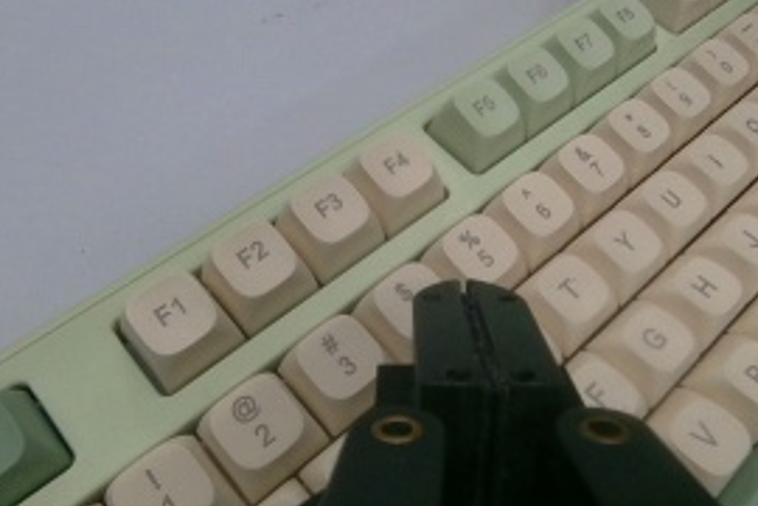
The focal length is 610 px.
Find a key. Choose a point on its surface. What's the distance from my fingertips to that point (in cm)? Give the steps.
Where the fingertips would meet: at (451, 339), depth ≈ 11.4 cm
Key: at (178, 327), depth ≈ 11.4 cm
Forward = object depth - fingertip depth = 11.4 - 11.4 = 0.0 cm
Right of the fingertips ≈ -5.1 cm
Down from the fingertips ≈ -0.2 cm
Straight-line distance = sqrt(forward^2 + right^2 + down^2) = sqrt(0.0^2 + (-5.1)^2 + (-0.2)^2) = 5.1 cm
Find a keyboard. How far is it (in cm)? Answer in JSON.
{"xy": [703, 167], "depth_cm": 14.9}
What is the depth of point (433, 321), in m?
0.09
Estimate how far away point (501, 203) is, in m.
0.14
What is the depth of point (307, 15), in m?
0.22
